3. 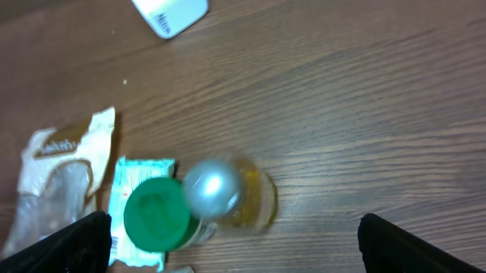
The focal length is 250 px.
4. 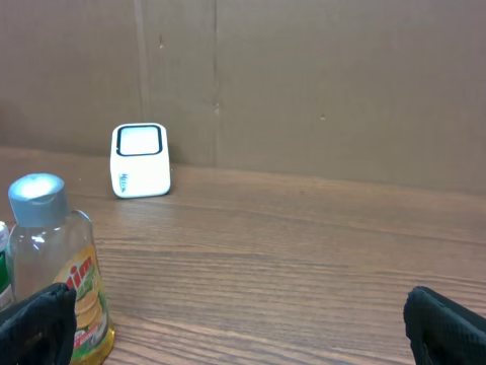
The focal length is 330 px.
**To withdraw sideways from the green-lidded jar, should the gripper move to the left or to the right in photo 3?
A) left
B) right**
B)

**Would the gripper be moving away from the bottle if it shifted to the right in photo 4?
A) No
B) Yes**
B)

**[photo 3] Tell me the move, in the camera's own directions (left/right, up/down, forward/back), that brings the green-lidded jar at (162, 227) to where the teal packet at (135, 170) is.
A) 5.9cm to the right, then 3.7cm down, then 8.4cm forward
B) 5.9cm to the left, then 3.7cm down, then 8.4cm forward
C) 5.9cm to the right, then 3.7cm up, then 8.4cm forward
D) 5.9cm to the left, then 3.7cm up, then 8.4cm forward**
D)

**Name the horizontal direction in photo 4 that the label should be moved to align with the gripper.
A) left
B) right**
B)

